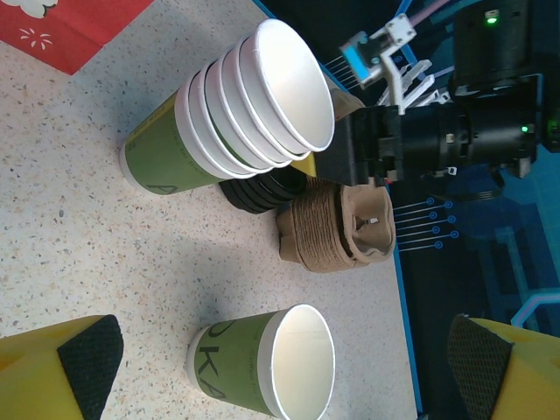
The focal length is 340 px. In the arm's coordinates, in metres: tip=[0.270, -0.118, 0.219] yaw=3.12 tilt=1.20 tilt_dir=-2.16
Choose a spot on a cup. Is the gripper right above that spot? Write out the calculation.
Cup: pixel (272, 372)
Going straight down, the gripper lands at: (12, 347)
Error right in the image ≈ 0.122 m
Error up in the image ≈ -0.012 m
Image right, in the arm's axes = (cos(yaw), sin(yaw)) = (cos(3.12), sin(3.12)) = (-1.000, 0.022)
Image up, in the arm's axes = (-sin(yaw), cos(yaw)) = (-0.022, -1.000)
Move = error right · image right + error up · image up = 0.122 · (-1.000, 0.022) + (-0.012) · (-0.022, -1.000) = (-0.122, 0.015) m
Goal = tip + move = (0.270, -0.118) + (-0.122, 0.015) = (0.148, -0.103) m
Distance to move = √((-0.122)² + 0.015²) = 0.123 m
Lined up (within 0.02 m)? 0.123 ≥ 0.02, so no
